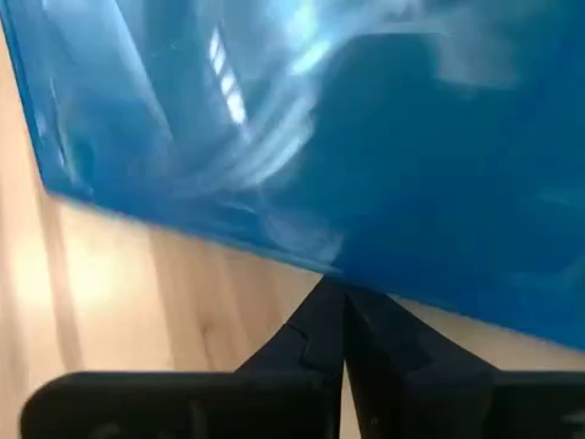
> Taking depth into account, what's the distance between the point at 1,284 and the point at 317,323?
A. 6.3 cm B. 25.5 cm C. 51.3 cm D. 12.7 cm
D
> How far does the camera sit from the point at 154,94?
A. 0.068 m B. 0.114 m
B
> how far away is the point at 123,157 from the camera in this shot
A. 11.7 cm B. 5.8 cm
A
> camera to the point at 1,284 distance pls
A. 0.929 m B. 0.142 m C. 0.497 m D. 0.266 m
B
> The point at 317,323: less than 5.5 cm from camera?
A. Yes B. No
B
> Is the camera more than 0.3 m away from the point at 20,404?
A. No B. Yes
A
